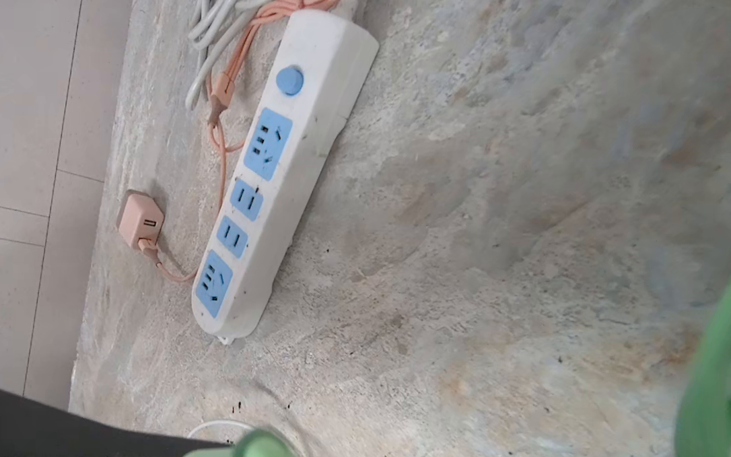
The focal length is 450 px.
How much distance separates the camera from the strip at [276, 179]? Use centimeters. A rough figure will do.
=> Close to 27 centimeters.
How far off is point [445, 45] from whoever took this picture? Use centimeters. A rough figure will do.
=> About 25 centimeters.
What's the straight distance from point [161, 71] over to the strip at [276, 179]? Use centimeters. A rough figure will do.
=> Estimated: 28 centimeters.
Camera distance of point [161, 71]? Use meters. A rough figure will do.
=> It's 0.46 meters away.
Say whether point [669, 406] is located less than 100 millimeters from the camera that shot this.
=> no
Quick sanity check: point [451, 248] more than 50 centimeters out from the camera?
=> no
